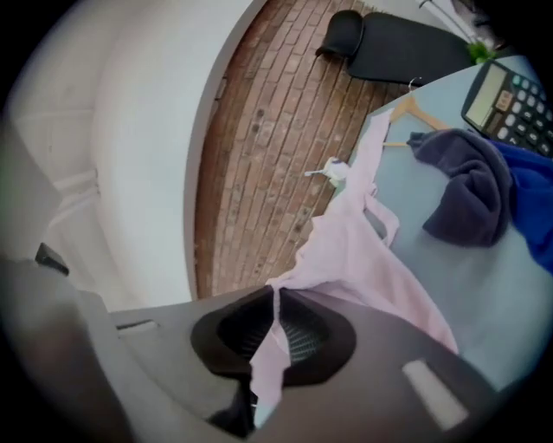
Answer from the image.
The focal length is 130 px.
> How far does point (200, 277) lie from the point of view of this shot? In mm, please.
1018 mm
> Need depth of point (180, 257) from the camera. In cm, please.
74 cm
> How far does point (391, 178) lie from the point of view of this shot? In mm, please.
233 mm
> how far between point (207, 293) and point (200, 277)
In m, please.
0.24 m
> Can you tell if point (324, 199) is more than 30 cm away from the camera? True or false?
True
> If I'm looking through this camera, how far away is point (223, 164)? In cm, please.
60 cm
